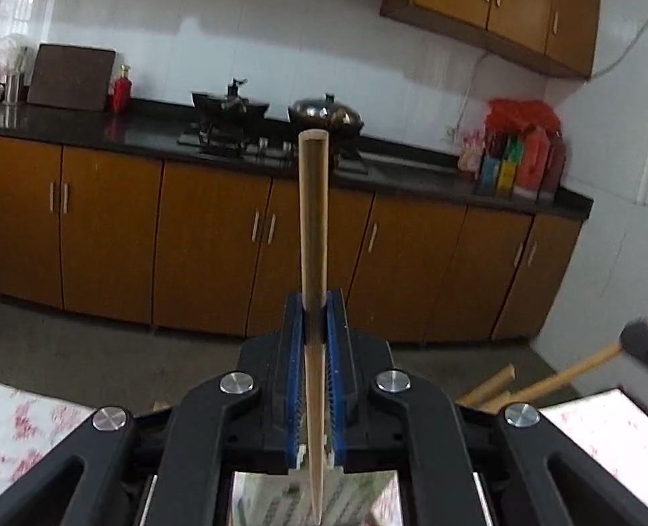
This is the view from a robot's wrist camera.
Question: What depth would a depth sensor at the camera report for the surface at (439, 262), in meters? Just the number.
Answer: 1.67

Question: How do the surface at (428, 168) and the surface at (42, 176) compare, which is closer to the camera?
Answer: surface at (42, 176)

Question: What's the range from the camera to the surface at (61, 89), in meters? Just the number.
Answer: 1.48

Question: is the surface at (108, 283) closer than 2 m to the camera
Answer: yes

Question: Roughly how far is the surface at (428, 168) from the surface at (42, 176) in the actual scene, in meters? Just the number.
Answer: 1.74

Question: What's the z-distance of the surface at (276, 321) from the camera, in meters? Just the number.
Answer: 1.64

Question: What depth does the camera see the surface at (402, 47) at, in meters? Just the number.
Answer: 1.80

